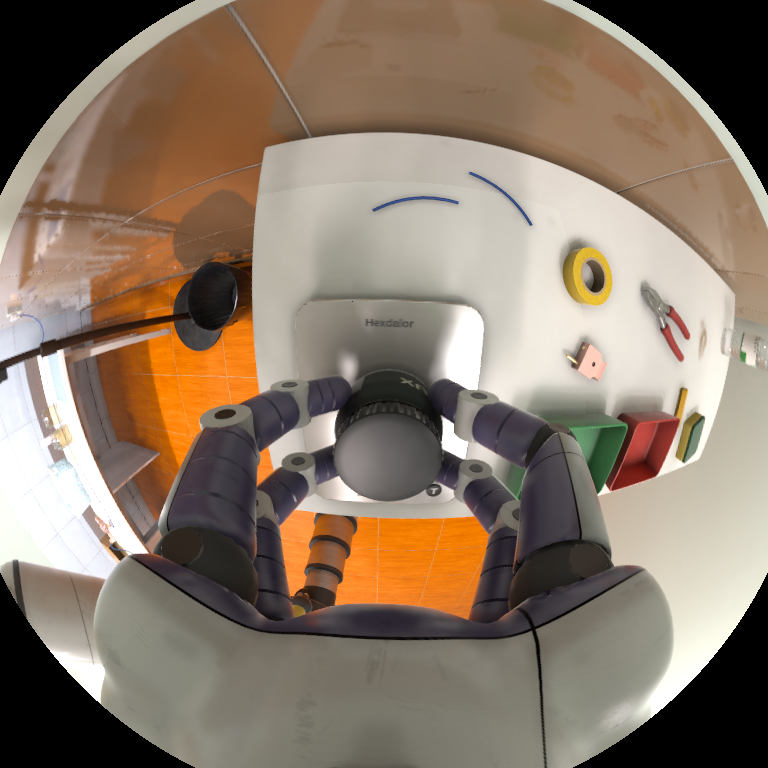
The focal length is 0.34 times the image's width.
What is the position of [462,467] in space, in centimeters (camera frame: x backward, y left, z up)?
(-17.6, -5.7, -6.1)

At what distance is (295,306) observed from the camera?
0.229 m

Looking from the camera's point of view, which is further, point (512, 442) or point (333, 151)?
point (333, 151)

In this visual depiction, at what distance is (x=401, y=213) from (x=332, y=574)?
891 millimetres

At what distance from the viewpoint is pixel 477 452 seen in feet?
0.890

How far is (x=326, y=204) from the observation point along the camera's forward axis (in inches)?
7.77

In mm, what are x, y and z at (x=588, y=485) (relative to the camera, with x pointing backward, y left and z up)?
(-63, -69, -34)

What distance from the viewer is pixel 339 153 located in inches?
7.03

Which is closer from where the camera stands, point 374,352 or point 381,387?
point 381,387

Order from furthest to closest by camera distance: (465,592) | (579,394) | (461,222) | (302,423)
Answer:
(465,592) → (579,394) → (461,222) → (302,423)

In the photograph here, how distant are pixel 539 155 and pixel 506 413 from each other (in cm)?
30.9

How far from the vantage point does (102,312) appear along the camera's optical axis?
1012mm

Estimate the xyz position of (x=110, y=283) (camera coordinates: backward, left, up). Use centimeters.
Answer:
(-60.3, 119.9, 44.1)

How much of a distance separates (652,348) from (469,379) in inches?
12.10

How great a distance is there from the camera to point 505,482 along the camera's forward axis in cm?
27.6

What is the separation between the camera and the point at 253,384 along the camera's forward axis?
113.3cm

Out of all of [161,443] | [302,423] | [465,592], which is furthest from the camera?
[465,592]

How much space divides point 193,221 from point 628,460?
3.050ft

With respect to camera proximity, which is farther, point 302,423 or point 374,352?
point 374,352

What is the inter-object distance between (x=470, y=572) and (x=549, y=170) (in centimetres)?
226.0

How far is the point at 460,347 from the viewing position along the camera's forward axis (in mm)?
218

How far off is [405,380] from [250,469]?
125mm

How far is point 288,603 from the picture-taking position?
0.079m
